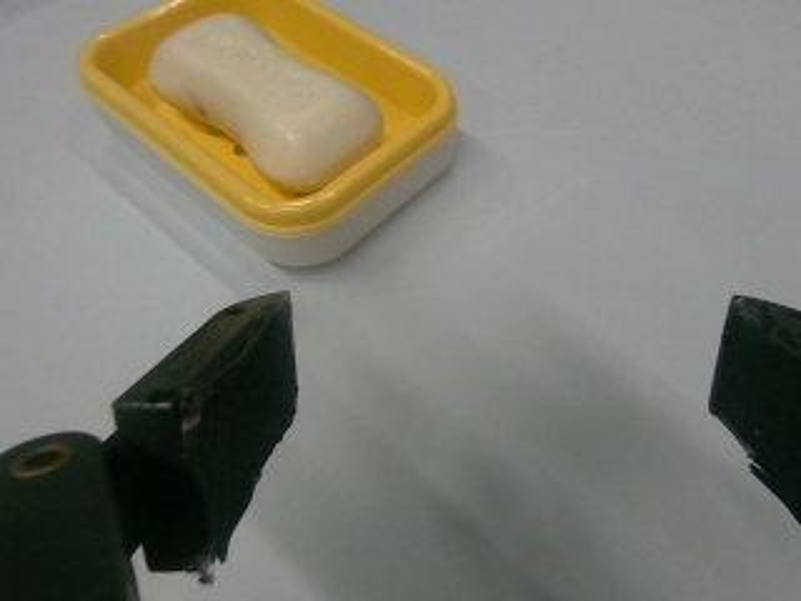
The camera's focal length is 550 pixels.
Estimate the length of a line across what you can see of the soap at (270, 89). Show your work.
True size: about 3.7 cm
Edges: (234, 139), (294, 59)
Apparent size = sqrt((294 - 234)^2 + (139 - 59)^2) = 100 px
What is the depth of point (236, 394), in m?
0.07
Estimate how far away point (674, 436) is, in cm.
17.6
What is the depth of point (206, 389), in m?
0.06
